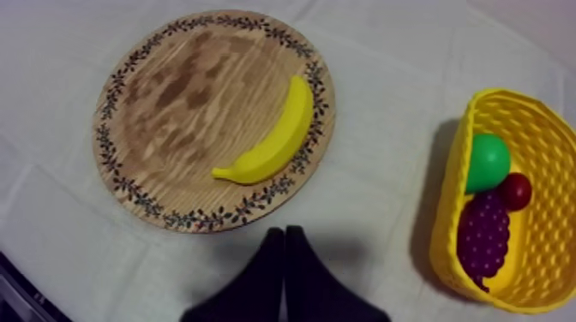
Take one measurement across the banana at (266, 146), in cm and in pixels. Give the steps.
Actual size: about 12.5 cm
Edge pixels: (235, 183), (312, 94)
Size in the image = sqrt((312 - 235)^2 + (183 - 94)^2) = 118 px
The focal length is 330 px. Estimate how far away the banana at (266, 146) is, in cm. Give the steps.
Distance = focal length * actual size / size in the image = 330 * 12.5 / 118 = 35.0 cm
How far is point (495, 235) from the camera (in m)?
0.30
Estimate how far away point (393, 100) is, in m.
0.40
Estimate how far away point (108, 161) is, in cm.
35.3
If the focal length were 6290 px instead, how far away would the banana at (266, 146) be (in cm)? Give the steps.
Distance = focal length * actual size / size in the image = 6290 * 12.5 / 118 = 666.3 cm
